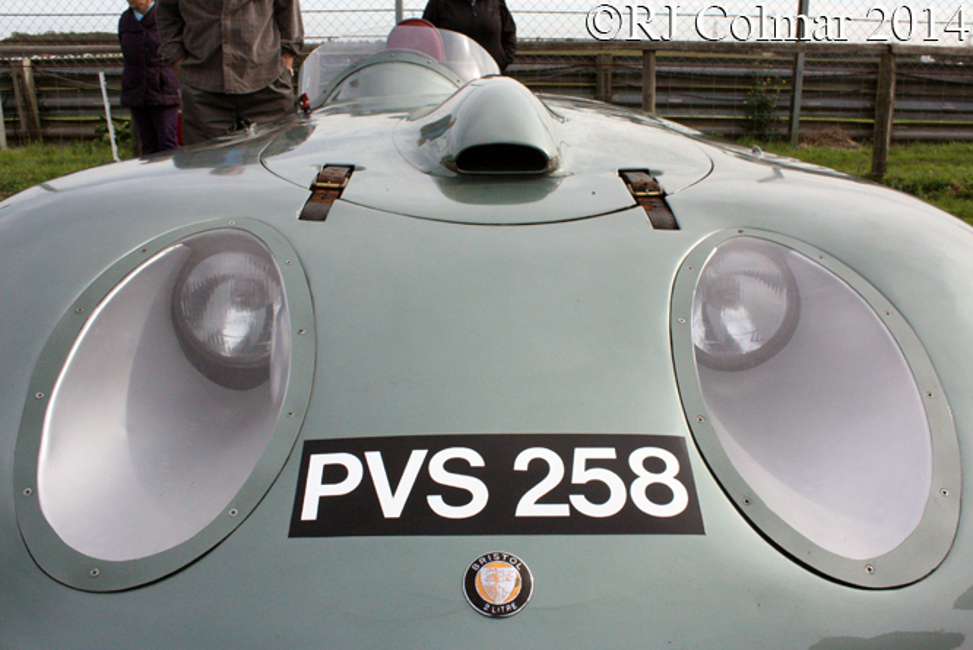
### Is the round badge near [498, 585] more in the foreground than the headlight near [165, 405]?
Yep

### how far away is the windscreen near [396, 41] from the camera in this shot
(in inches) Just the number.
110.0

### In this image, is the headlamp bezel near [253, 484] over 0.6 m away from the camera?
Yep

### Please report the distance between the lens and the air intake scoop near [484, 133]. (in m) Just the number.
1.644

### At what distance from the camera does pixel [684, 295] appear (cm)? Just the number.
142.0

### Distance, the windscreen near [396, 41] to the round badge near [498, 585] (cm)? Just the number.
192.5

